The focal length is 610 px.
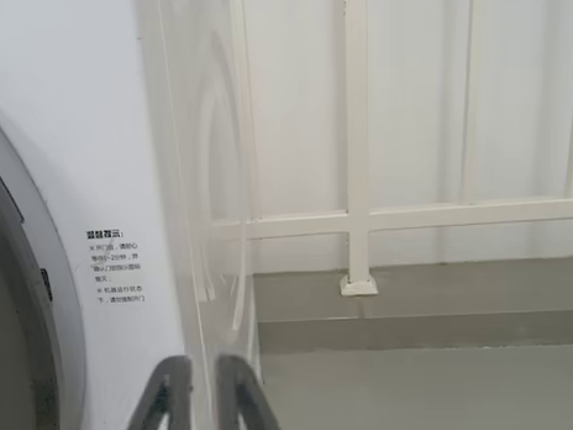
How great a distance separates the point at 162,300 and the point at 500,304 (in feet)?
3.215

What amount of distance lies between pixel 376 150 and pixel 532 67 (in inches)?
12.18

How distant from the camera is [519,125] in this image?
129.7 centimetres

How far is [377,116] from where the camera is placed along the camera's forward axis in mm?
1298

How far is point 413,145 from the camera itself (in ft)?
4.302

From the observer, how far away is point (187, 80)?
38.2 centimetres

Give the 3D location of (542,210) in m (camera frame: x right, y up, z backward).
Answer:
(0.473, 0.002, -1.255)

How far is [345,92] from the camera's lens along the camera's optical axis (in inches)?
49.99

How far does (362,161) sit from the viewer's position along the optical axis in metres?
1.228

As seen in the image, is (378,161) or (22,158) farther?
(378,161)

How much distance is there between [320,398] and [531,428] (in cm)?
32.1

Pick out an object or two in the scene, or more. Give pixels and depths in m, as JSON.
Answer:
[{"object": "white railing", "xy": [505, 202], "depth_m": 1.270}]

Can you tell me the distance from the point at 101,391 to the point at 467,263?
3.757 ft

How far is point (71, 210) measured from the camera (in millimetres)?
330

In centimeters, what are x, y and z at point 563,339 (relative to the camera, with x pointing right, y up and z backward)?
(49.5, -22.7, -116.9)

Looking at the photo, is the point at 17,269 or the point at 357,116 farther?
the point at 357,116

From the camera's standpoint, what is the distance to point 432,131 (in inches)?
51.30

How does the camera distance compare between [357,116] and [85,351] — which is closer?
[85,351]
